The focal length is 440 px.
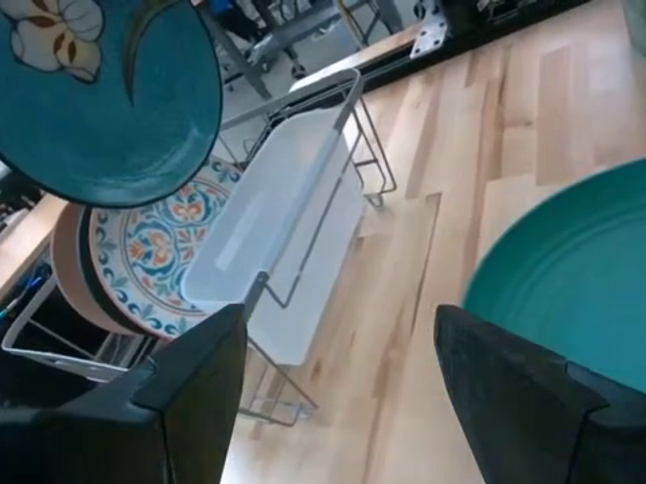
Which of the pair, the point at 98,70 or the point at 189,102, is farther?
the point at 189,102

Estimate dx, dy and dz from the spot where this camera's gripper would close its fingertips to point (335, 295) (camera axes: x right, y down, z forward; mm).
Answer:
(7, 32, 321)

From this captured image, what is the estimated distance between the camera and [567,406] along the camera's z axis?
6.3 cm

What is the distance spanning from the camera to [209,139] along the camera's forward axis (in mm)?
397

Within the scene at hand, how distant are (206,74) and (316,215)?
17.5 centimetres

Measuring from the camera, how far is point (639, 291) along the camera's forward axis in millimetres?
273

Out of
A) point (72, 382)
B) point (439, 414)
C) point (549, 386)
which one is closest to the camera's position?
point (549, 386)

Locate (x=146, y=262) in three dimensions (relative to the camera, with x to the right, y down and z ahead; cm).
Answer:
(-16.9, 2.0, 40.7)

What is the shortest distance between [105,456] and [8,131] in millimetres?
317

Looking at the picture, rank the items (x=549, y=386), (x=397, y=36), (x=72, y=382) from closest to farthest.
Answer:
(x=549, y=386)
(x=397, y=36)
(x=72, y=382)

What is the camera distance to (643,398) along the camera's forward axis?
0.211ft

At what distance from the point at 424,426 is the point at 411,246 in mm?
172

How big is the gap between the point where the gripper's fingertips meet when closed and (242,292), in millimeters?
213

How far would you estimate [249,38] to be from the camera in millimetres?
3576

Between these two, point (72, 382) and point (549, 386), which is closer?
point (549, 386)

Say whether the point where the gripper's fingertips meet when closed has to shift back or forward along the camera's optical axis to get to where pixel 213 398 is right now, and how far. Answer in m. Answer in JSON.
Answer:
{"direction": "back", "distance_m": 0.033}

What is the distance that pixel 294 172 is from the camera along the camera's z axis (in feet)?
1.22

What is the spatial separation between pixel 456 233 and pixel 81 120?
12.77 inches

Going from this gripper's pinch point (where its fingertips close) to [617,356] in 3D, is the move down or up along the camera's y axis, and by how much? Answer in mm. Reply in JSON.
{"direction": "down", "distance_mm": 46}

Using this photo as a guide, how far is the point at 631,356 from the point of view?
25.2 cm

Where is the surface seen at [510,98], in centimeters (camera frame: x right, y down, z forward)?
(20.5, -15.7, 48.6)

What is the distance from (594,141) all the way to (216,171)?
360mm

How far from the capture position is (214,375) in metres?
0.08

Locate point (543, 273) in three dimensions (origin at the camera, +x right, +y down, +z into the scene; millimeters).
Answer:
(151, 22, 306)

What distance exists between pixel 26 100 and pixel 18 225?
228.5cm

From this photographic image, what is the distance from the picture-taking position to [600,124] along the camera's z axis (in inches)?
15.37

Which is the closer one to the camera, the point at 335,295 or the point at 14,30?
the point at 14,30
